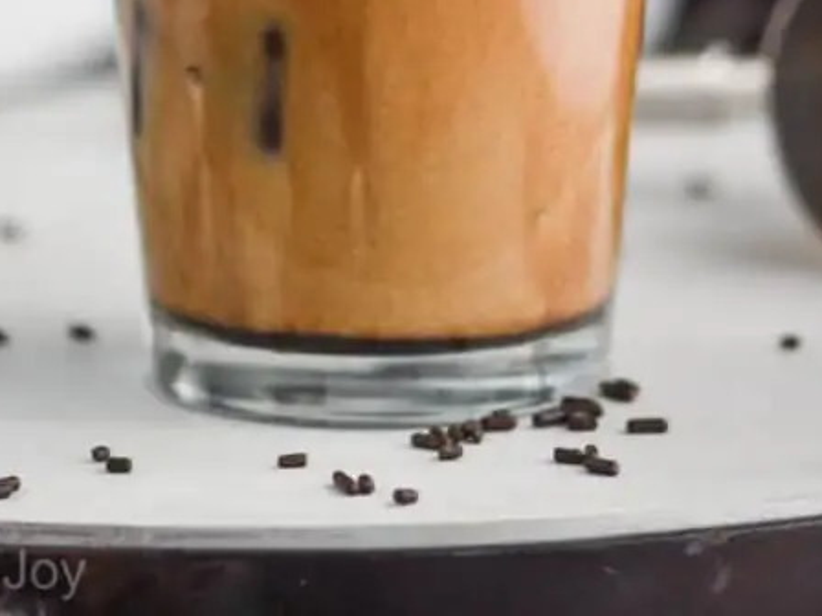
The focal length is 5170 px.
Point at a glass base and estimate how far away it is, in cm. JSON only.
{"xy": [373, 374], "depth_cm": 67.9}
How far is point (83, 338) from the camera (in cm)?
71.9
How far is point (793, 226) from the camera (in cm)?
77.0
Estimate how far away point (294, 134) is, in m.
0.676
